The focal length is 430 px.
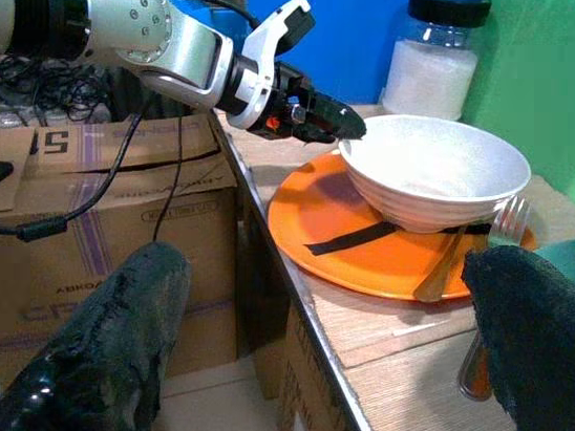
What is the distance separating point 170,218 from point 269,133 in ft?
1.31

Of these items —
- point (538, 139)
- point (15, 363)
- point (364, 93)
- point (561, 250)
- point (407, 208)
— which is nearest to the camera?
point (561, 250)

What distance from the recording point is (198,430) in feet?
2.75

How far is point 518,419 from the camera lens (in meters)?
0.08

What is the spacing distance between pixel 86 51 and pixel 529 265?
272 mm

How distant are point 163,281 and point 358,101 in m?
0.57

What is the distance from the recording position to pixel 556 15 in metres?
0.44

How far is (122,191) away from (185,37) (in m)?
0.48

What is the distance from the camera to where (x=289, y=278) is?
330 mm

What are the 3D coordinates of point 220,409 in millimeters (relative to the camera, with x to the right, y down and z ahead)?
(-137, 400, 870)

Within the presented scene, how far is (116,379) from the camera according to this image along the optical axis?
0.215ft

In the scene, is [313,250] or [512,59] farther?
[512,59]

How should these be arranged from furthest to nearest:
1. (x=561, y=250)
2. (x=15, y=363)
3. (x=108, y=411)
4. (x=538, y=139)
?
(x=15, y=363), (x=538, y=139), (x=561, y=250), (x=108, y=411)

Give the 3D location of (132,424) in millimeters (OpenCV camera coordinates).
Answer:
(-26, 35, 70)

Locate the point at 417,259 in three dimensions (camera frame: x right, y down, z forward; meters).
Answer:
(0.103, 0.036, 0.338)

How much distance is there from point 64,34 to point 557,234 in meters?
0.42

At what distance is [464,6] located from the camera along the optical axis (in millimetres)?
471

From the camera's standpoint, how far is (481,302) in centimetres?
9.3

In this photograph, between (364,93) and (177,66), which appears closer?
(177,66)

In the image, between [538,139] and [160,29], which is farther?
[538,139]

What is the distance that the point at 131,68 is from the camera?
290mm

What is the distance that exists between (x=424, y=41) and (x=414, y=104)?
74mm

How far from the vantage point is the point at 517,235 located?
33.6cm
